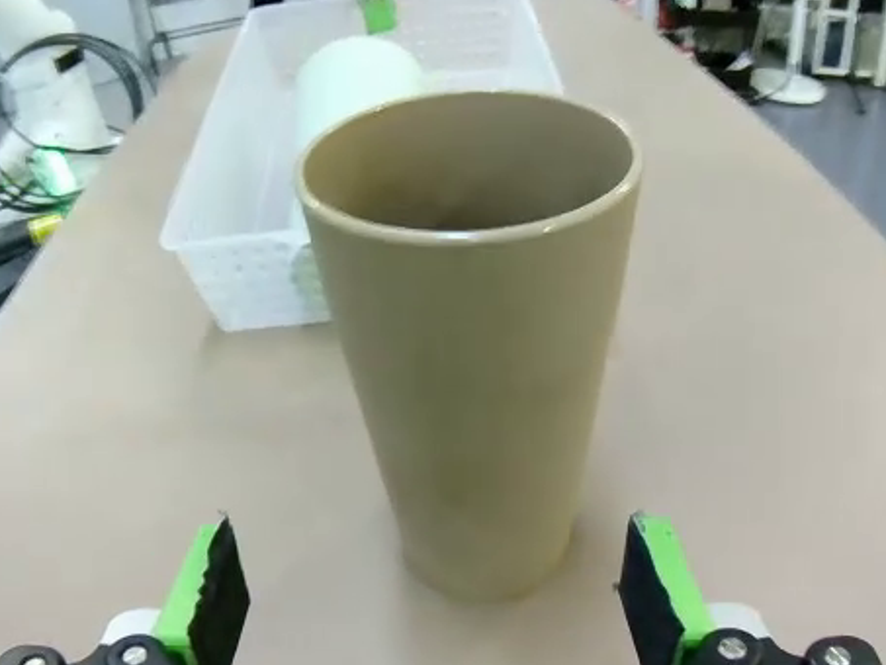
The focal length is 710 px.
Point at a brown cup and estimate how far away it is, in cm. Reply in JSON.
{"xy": [429, 178], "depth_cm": 20.9}
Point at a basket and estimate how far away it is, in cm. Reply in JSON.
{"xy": [472, 32], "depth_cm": 52.4}
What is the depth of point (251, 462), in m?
0.310
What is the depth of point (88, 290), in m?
0.437
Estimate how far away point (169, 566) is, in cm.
26.7
